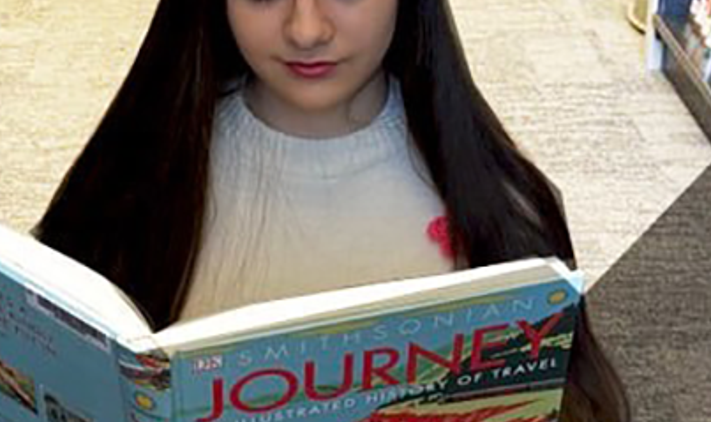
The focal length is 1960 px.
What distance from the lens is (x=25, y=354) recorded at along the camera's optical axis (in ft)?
3.70

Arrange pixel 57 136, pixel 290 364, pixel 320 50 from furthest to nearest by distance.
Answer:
pixel 57 136, pixel 320 50, pixel 290 364

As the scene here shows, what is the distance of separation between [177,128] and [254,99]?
0.08 meters

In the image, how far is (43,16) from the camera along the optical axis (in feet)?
12.9

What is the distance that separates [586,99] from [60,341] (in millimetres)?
2537

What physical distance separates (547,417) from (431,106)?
0.36 metres

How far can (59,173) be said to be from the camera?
3.18 m

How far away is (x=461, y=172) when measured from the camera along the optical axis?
148cm

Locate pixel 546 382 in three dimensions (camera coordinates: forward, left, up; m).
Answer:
(1.16, -0.11, -0.10)

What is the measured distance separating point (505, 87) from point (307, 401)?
254 centimetres

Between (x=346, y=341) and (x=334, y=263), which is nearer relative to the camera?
(x=346, y=341)

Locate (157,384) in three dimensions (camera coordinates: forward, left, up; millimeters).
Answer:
(1054, 107, -93)

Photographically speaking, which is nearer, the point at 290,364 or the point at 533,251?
the point at 290,364

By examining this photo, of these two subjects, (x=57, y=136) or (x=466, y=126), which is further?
(x=57, y=136)

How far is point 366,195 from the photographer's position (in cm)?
152

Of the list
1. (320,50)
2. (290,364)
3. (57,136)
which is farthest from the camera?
(57,136)

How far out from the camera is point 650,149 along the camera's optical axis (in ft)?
10.9

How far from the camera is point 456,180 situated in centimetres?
148

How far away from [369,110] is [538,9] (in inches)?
101

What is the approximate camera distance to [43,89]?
354 centimetres

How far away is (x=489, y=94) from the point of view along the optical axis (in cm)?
359

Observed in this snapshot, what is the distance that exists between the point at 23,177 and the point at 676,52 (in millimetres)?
1204

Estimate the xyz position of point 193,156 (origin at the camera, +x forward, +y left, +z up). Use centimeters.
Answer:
(147, 12, 4)
